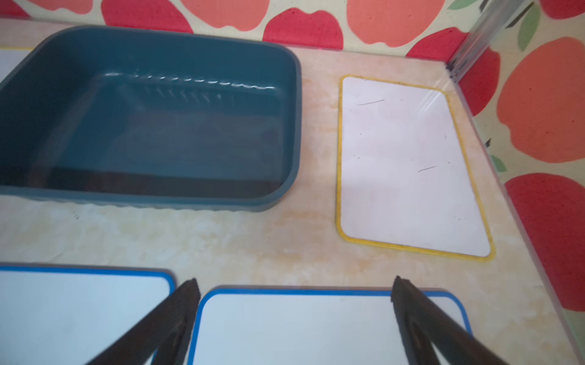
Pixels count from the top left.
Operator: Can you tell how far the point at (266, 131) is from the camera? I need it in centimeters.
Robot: about 33.4 cm
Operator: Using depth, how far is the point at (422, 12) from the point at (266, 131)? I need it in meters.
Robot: about 0.387 m
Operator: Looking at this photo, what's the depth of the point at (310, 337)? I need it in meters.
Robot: about 0.220 m
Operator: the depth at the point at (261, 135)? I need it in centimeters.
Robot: about 32.9 cm
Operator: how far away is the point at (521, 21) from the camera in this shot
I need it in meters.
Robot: about 0.369 m
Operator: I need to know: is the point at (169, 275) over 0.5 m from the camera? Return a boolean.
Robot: false
